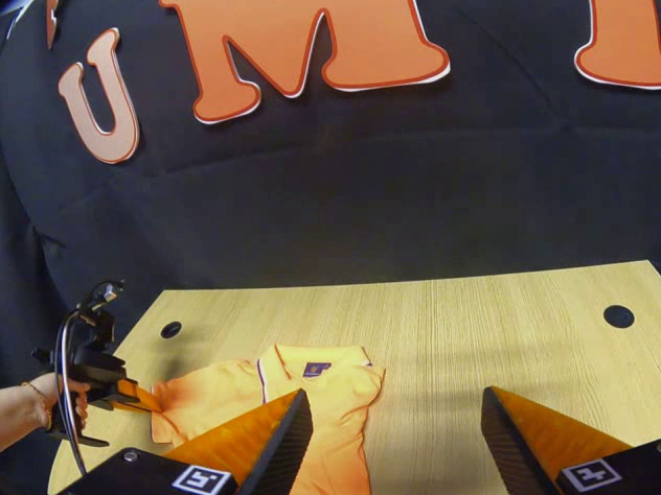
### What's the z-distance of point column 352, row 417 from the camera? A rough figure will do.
roughly 34 cm

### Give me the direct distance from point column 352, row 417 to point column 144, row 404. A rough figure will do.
roughly 33 cm

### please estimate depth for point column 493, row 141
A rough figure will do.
roughly 36 cm

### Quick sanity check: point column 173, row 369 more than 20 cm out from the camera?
yes

